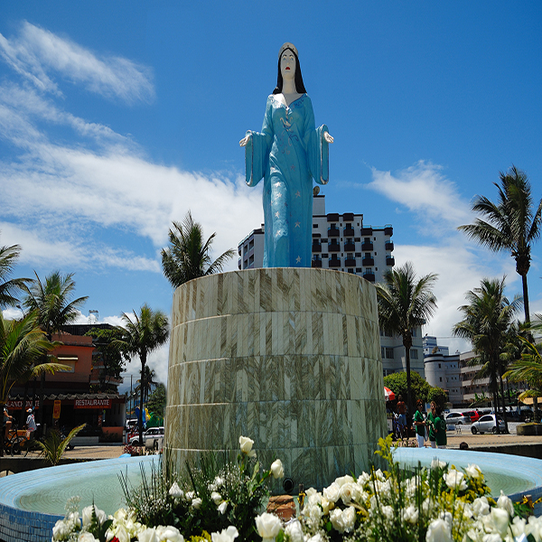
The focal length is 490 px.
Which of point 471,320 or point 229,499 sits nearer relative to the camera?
point 229,499

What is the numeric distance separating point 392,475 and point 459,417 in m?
42.0

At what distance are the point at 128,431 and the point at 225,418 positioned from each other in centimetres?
2797

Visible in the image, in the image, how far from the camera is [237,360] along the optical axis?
269 inches

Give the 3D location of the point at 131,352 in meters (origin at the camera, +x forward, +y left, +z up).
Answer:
(31.34, 8.87, -5.20)

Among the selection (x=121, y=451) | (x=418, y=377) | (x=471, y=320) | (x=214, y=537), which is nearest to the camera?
(x=214, y=537)

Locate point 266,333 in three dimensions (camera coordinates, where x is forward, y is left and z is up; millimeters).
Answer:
(6836, 69, -871)

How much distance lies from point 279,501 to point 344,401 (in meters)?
1.84

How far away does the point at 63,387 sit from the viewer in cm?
3547

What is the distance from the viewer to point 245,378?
671 cm

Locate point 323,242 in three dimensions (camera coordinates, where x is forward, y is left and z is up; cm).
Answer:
(6128, -657, 354)

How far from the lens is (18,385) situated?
3550cm

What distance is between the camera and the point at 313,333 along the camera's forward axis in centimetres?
689

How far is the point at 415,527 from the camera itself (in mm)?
2514

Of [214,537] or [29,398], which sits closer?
[214,537]

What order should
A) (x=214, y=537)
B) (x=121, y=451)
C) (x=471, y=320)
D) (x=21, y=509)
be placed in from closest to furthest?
(x=214, y=537) < (x=21, y=509) < (x=121, y=451) < (x=471, y=320)

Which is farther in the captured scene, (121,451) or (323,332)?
(121,451)

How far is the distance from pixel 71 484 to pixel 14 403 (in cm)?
2893

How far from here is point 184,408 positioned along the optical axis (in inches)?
283

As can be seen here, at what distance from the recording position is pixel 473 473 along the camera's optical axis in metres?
3.08

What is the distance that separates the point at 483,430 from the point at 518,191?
1628cm

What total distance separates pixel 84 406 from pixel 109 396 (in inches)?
68.1

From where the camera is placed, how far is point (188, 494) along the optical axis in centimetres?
340
